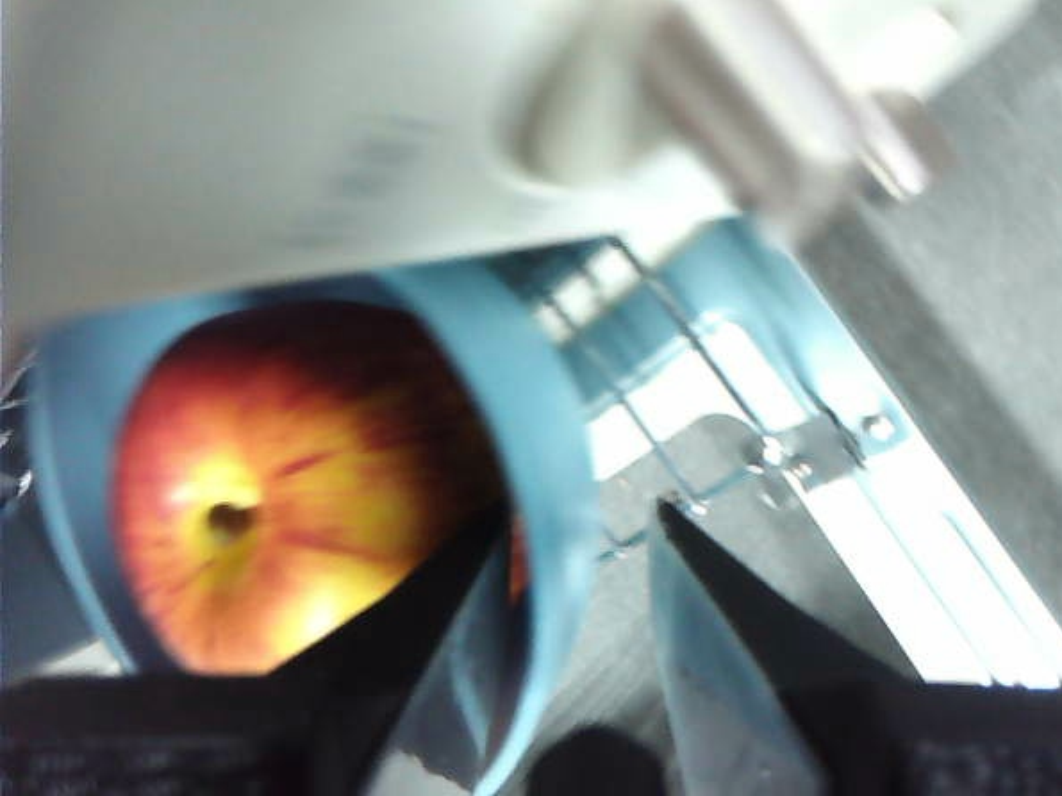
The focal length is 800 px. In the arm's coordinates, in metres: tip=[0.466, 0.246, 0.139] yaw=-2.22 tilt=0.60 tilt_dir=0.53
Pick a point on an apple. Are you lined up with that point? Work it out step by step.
Apple: at (304, 448)
Going straight down, the gripper lands at: (584, 520)
Offset right in the image ≈ -0.031 m
Offset up in the image ≈ 0.014 m
Image right, in the arm's axes = (cos(yaw), sin(yaw)) = (cos(-2.22), sin(-2.22)) = (-0.605, -0.797)
Image up, in the arm's axes = (-sin(yaw), cos(yaw)) = (0.797, -0.605)
Move = offset right × image right + offset up × image up = -0.031 × (-0.605, -0.797) + 0.014 × (0.797, -0.605) = (0.030, 0.016) m
Goal = tip + move = (0.466, 0.246) + (0.030, 0.016) = (0.496, 0.262) m
Distance to move = √(0.030² + 0.016²) = 0.034 m
Lined up (within 0.02 m)? 0.034 ≥ 0.02, so no
